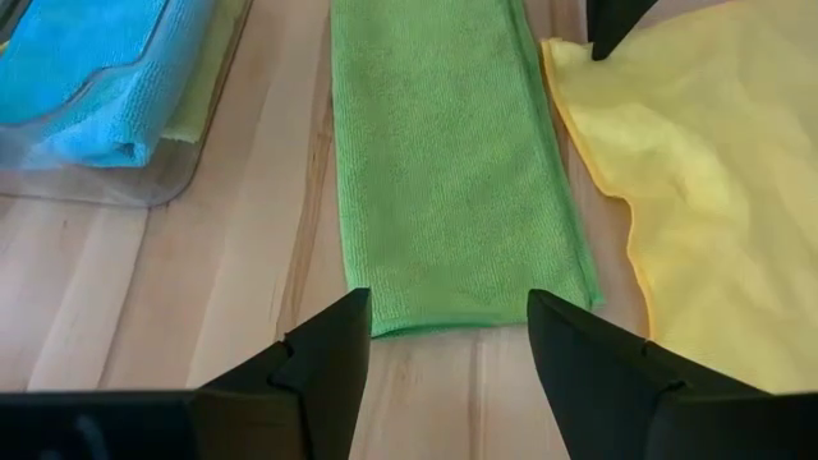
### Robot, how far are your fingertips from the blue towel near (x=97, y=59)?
30 cm

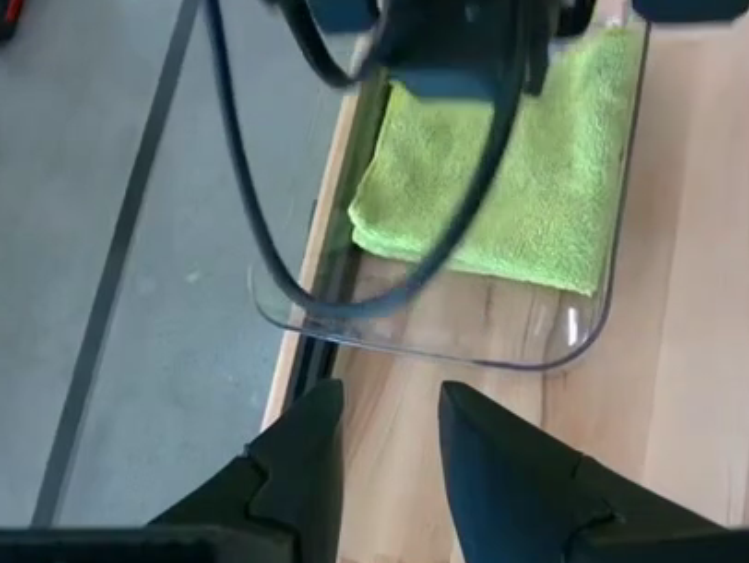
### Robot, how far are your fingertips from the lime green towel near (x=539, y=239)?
25 cm

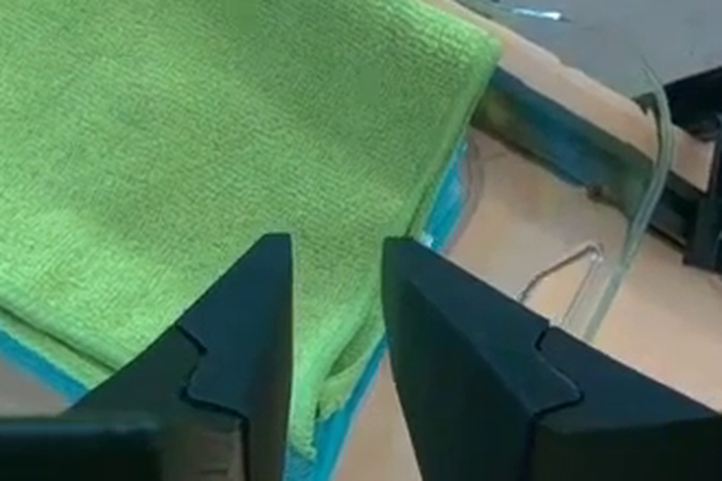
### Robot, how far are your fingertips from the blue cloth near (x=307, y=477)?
12 cm

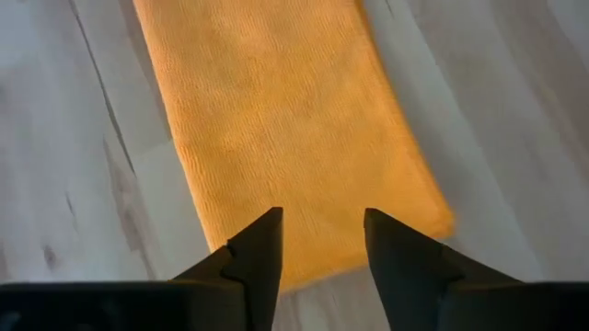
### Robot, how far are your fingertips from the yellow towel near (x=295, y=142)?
9 cm

